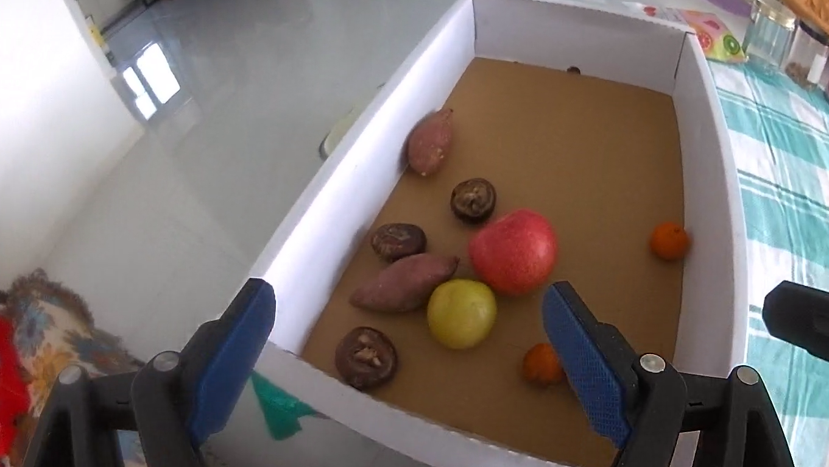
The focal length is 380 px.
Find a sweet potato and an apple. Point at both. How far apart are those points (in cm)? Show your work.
Sweet potato: pixel (405, 285), depth ~ 27.3 cm
Apple: pixel (513, 255), depth ~ 25.2 cm
Gap across the image ~ 8.0 cm
Depth gap = 27.3 - 25.2 = 2.1 cm
Total distance = sqrt(gap across the image**2 + depth gap**2) = sqrt(8.0**2 + 2.1**2) = 8.3 cm
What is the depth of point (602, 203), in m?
0.324
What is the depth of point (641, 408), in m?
0.054
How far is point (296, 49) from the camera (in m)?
1.813
